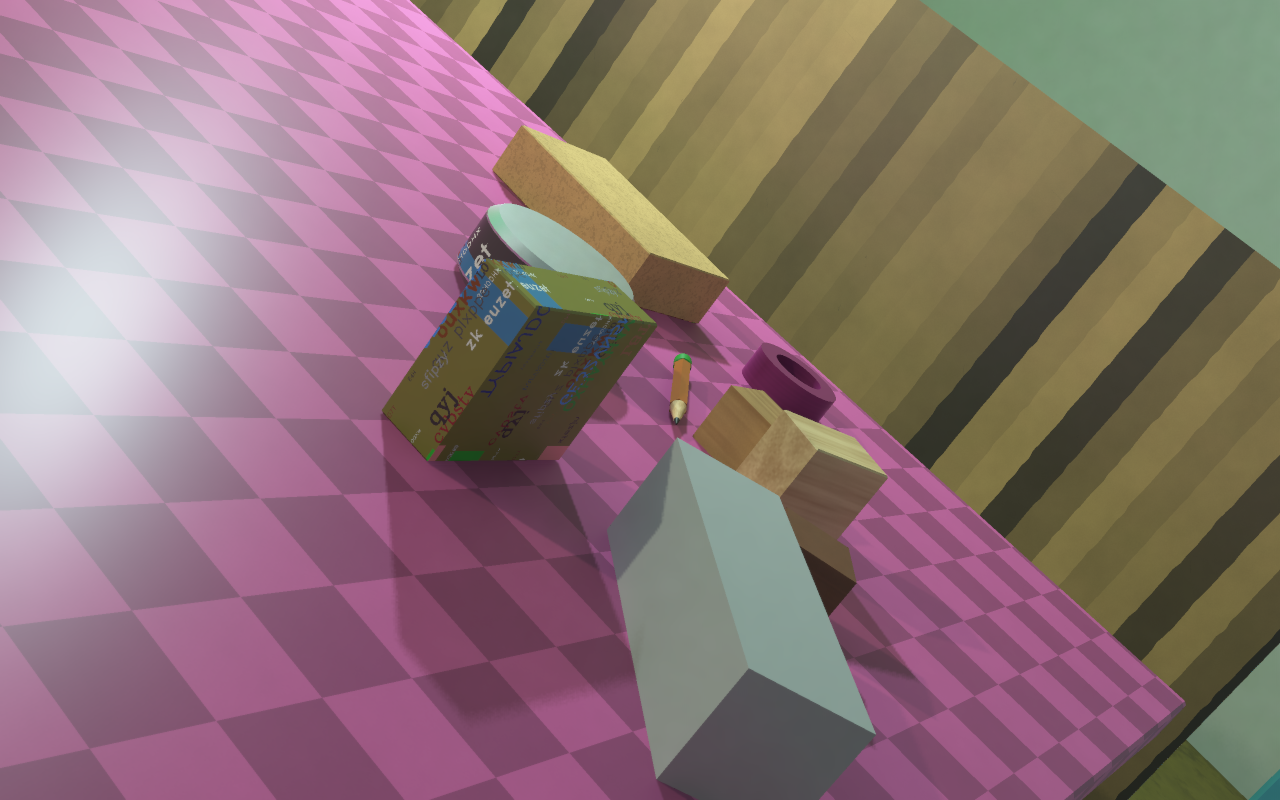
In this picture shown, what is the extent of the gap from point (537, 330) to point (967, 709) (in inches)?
10.78

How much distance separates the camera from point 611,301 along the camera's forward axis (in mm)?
581

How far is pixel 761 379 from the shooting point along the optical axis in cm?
87.6

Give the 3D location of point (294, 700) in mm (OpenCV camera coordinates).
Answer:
(-86, 75, 386)

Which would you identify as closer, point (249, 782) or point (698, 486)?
point (249, 782)

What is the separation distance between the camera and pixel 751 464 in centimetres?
70.0

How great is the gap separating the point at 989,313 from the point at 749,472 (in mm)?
582

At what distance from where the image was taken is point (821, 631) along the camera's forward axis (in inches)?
19.89

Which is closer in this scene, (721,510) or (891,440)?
(721,510)

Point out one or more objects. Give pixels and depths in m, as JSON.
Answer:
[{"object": "block", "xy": [731, 638], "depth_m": 0.465}]

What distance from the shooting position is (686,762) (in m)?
0.460

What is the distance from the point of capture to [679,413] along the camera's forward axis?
0.737 metres

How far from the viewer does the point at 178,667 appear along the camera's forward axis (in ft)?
1.209

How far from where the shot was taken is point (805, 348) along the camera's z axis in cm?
130.2

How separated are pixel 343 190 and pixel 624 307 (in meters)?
0.205

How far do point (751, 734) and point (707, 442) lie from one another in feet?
0.958

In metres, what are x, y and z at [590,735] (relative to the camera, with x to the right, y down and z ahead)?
(-0.015, 0.100, 0.459)

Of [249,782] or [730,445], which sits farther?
[730,445]
